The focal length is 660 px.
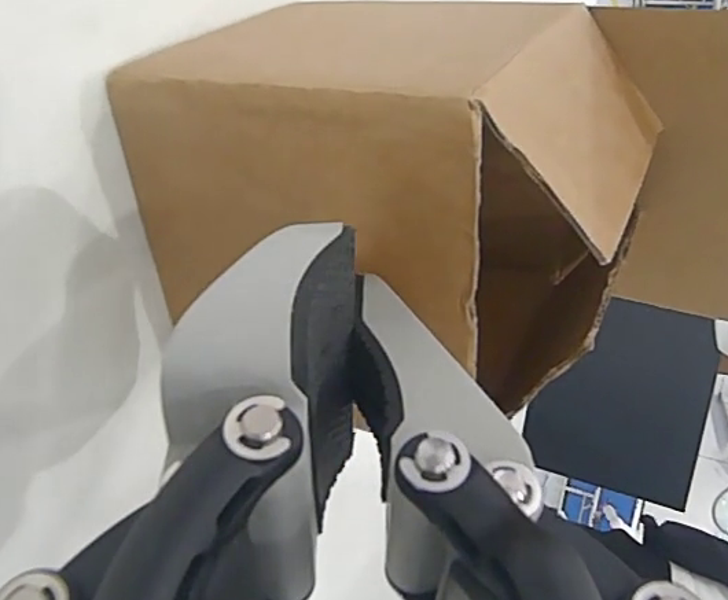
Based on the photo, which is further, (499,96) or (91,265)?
(91,265)

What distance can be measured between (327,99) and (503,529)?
77mm

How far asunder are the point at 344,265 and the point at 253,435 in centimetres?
3.9

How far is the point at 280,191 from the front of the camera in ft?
0.428

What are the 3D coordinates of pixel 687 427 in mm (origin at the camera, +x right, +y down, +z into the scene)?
(565, 223, 1155)

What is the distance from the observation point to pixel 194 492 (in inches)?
2.89

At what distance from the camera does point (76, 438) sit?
14.7 centimetres

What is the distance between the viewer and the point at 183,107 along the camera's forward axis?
0.130 m

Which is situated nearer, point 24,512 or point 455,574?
point 455,574

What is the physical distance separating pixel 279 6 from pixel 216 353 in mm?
136

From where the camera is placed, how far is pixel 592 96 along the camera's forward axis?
0.146 meters

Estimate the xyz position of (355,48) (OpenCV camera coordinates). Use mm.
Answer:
(-2, -52, 134)

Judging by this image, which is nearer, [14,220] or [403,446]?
[403,446]

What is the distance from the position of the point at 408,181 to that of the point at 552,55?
0.046 m

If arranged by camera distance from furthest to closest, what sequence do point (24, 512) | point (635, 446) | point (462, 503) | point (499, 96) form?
point (635, 446)
point (24, 512)
point (499, 96)
point (462, 503)

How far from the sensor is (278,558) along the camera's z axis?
0.086 meters

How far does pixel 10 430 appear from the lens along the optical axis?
0.130 metres

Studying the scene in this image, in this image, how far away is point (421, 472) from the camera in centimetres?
8.2

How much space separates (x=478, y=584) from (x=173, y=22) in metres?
0.137

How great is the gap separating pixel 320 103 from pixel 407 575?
0.079 meters

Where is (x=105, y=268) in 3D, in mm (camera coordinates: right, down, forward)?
(-58, -7, 146)

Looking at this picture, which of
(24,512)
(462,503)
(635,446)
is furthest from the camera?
(635,446)

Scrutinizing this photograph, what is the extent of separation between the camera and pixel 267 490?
79mm
